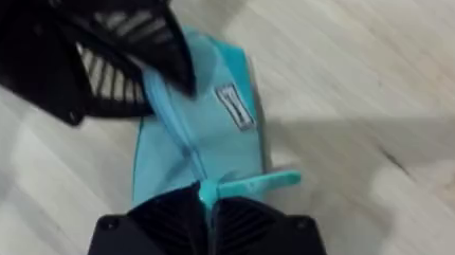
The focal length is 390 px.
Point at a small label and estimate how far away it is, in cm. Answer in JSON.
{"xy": [225, 91], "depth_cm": 25.2}
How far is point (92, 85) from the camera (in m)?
0.224
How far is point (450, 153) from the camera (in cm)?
27.5
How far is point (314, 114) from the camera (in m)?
0.292
